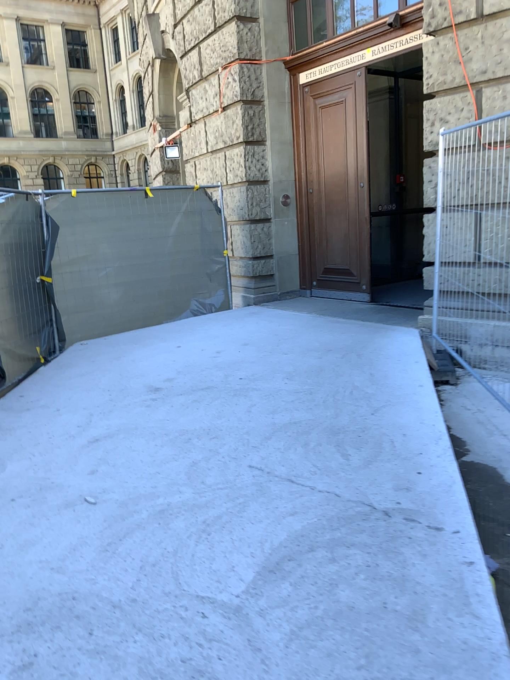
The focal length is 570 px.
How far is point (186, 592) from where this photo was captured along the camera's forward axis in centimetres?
223

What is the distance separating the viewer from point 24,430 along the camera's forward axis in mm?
4031

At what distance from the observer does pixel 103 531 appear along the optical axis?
269cm

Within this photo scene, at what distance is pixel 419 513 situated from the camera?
2641mm

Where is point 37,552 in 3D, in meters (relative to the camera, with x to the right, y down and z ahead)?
(-0.99, 0.97, 2.57)

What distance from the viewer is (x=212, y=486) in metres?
3.03

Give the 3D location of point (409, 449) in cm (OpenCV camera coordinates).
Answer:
(88, 64, 326)

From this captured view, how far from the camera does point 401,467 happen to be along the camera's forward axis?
10.0 ft

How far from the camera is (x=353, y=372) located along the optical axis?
4.62m

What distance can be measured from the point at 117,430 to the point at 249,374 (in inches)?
52.8

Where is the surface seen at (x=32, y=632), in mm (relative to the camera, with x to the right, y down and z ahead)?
(-822, 1079, 2084)

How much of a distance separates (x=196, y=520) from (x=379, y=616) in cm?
100

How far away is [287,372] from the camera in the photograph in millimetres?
4785

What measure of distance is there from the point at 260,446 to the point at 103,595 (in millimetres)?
1404

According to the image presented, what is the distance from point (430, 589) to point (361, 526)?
0.47m

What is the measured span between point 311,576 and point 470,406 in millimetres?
2511

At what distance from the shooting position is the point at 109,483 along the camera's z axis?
314cm

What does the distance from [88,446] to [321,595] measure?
2011mm
